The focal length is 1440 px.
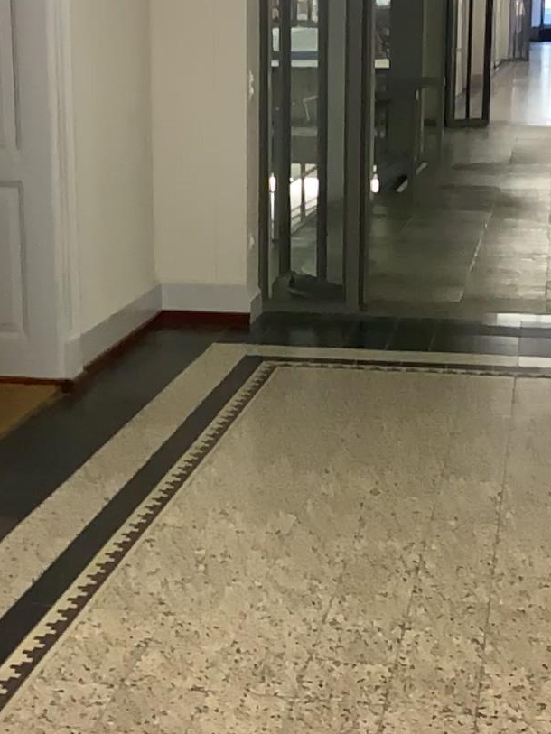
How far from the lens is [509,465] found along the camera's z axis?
189 inches

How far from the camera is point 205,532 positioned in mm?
4210

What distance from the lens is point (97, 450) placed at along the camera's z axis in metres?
4.92

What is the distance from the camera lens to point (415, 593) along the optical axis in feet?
12.4

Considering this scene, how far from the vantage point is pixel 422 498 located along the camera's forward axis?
4483 millimetres
